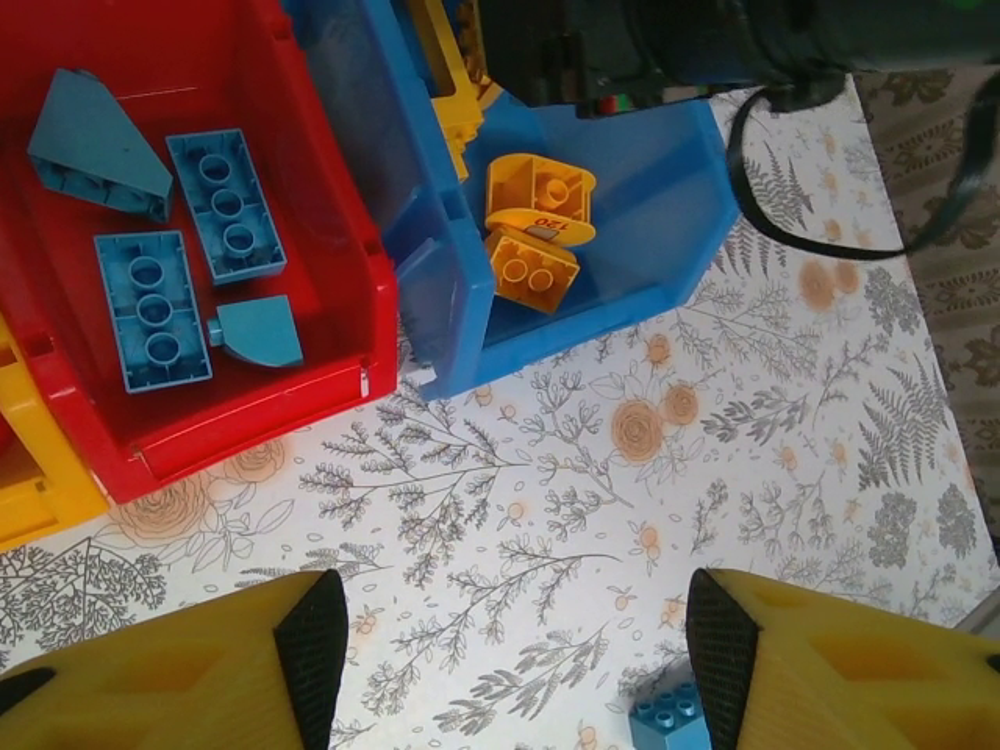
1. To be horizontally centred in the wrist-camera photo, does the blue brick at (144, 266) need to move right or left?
right
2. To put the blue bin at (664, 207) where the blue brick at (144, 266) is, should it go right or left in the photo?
left
